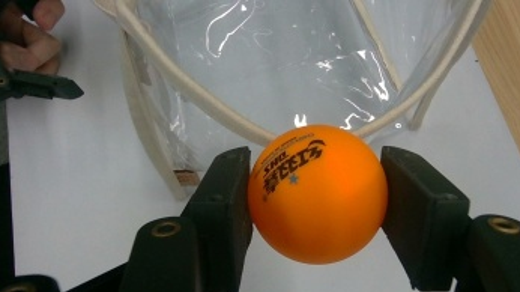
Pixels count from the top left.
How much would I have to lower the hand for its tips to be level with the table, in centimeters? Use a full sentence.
The tool tip's height over the table is 19.6 centimetres.
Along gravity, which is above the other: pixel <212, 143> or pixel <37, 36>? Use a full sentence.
Of pixel <212, 143> and pixel <37, 36>, pixel <37, 36> is higher.
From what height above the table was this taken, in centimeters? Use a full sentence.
The lens's height over the table is 30.7 centimetres.
